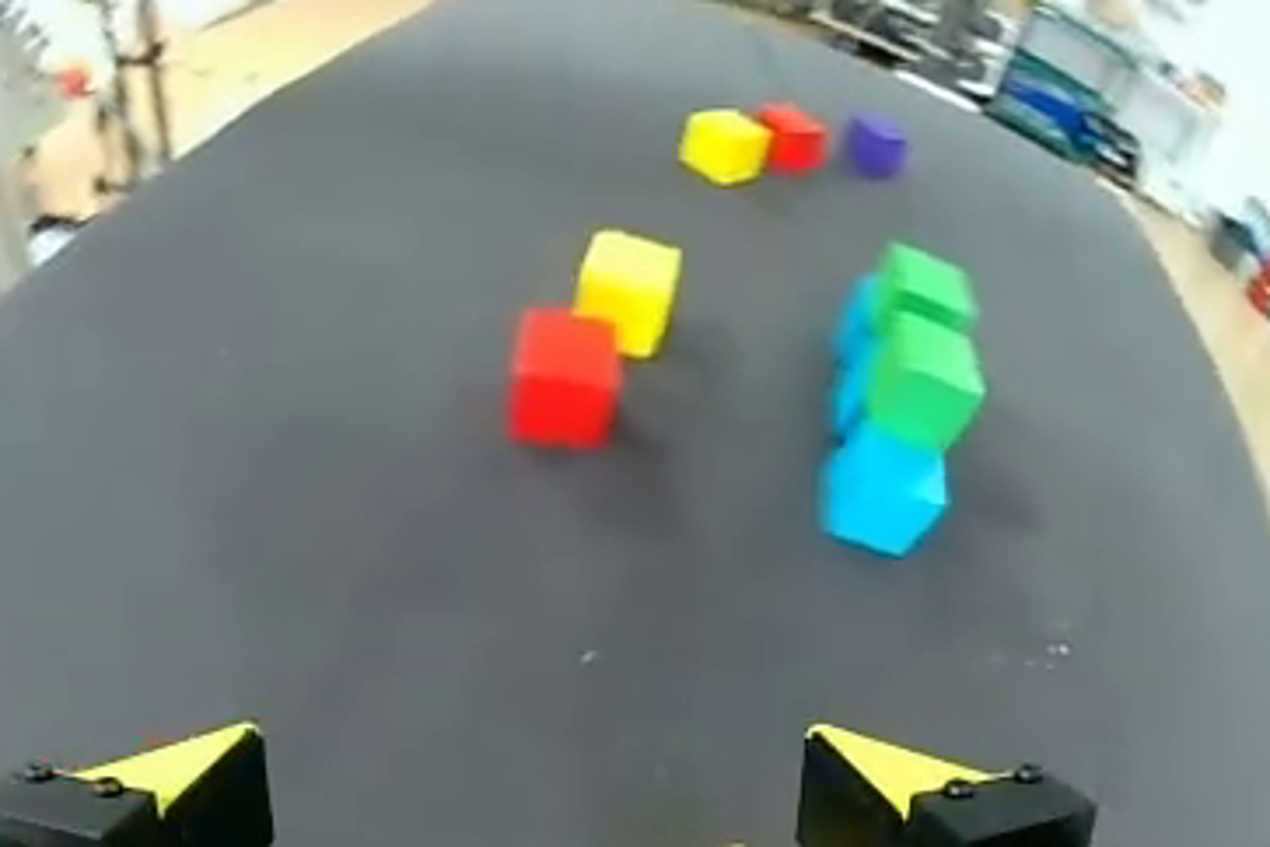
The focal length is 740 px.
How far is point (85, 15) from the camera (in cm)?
39.3
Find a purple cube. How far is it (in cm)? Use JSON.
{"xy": [869, 145], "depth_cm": 40.9}
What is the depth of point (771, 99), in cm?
46.5
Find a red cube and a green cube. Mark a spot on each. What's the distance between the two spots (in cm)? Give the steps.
Red cube: at (565, 365), depth ≈ 21.8 cm
Green cube: at (925, 390), depth ≈ 20.4 cm
Offset in the image plane ≈ 10.9 cm
Depth offset = 21.8 − 20.4 = 1.4 cm
Distance = √(offset in the image plane² + depth offset²) = √(10.9² + 1.4²) = 11.0 cm
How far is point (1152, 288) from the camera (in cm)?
43.1
